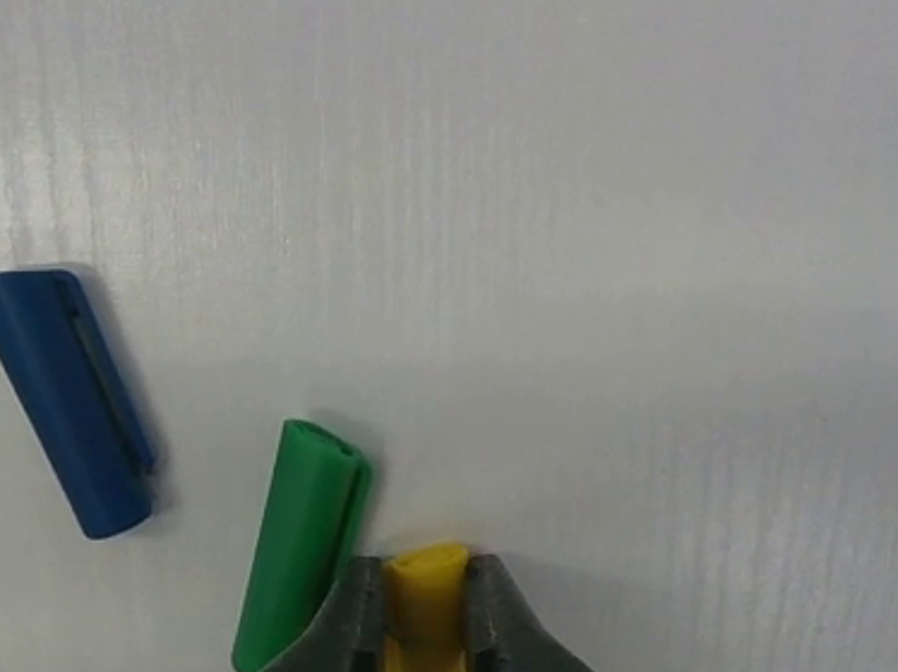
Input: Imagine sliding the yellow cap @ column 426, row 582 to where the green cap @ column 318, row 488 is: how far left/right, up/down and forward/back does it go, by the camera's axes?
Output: 0.016 m left, then 0.014 m up, then 0.005 m back
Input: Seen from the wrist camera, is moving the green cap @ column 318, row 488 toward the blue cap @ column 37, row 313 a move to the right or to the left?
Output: left
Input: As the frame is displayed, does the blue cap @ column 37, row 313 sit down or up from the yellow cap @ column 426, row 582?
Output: up
